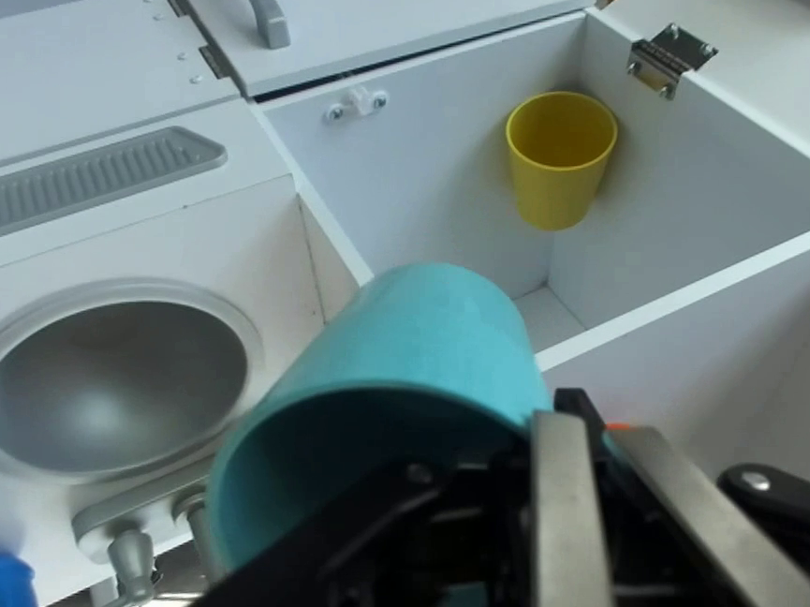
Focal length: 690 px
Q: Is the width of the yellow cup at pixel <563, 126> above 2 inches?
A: Yes
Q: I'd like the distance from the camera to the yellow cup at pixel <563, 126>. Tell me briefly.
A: Somewhere near 20.4 inches.
